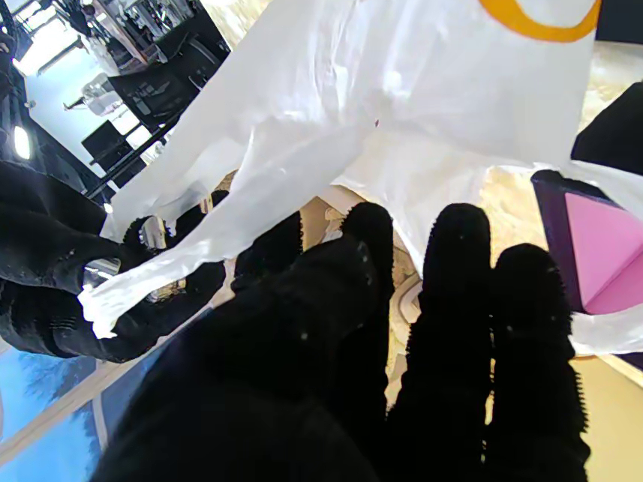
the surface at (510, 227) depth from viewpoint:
393 mm
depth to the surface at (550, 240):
215 mm
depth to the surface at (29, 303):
168 mm
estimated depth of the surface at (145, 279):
119 mm
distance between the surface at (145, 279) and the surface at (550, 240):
196 mm
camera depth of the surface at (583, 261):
239 mm
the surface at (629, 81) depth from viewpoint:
205 mm
